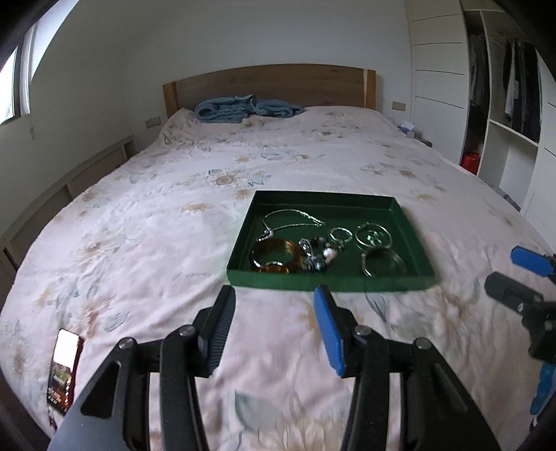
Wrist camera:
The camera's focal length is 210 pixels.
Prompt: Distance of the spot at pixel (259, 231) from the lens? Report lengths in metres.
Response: 0.383m.

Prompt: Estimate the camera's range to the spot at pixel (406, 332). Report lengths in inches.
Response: 8.2in.

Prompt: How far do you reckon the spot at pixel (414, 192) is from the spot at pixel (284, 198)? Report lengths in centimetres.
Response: 35.4cm.

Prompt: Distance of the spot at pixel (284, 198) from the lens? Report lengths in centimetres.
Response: 44.0cm.

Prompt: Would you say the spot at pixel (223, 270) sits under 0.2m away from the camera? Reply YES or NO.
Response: NO.

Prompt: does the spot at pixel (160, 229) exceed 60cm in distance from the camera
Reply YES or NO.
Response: NO.

